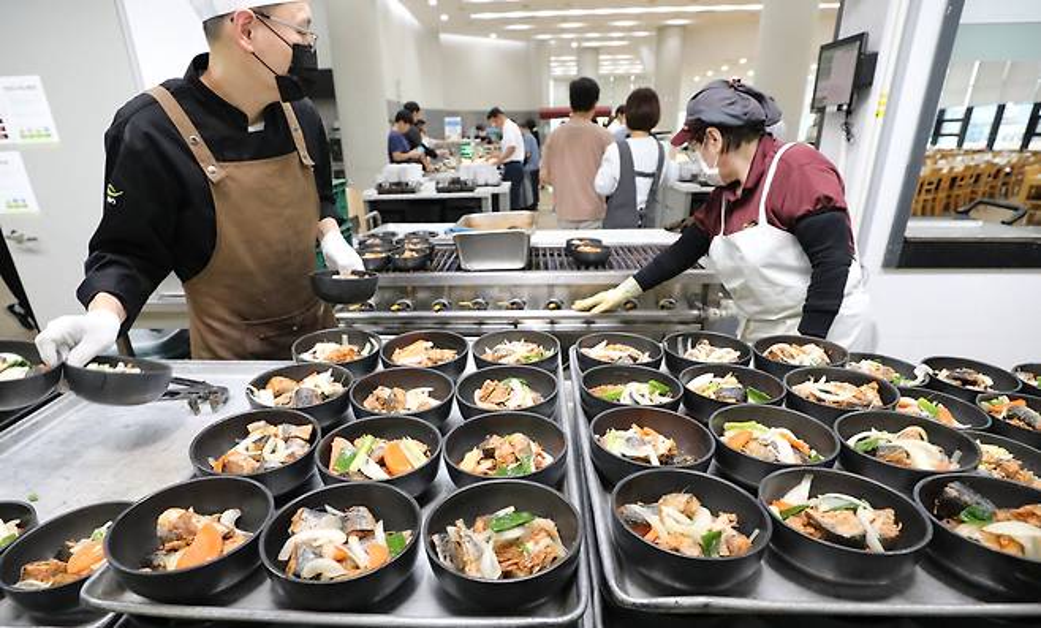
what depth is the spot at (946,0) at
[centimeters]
173.0 centimeters
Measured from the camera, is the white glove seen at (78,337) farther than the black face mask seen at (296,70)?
no
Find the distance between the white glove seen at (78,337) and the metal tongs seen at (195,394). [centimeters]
20.4 centimeters
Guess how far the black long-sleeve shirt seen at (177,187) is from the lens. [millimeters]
1219 millimeters
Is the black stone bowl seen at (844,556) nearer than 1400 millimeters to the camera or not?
yes
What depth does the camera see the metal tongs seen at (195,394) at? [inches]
41.3 inches
